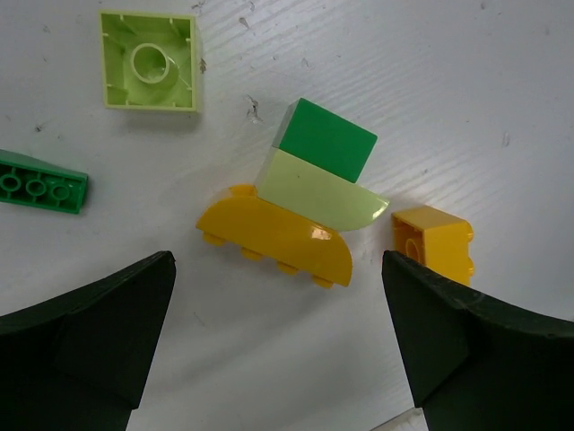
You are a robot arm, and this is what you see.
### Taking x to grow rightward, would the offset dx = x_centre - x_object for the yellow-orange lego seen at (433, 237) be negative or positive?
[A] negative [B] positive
A

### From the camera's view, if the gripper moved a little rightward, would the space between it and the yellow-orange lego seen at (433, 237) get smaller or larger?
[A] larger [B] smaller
B

